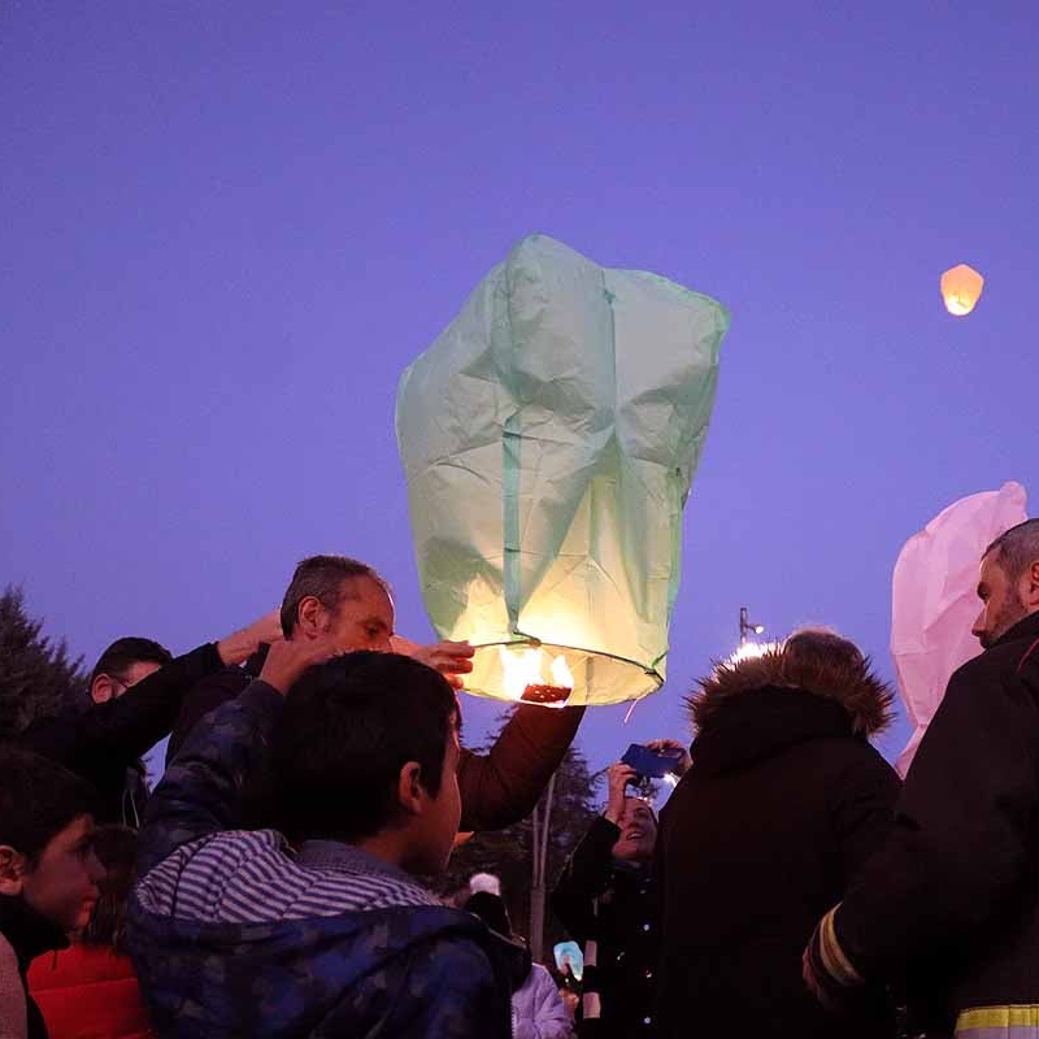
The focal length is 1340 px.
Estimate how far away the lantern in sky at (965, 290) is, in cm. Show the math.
Opposite edges: (962, 263), (962, 317)
True size ≈ 34.2 cm
Apparent size = 317 − 263 = 54 px
Distance = focal length × true size ÷ apparent size = 1340 × 34.2 ÷ 54 = 848.7 cm
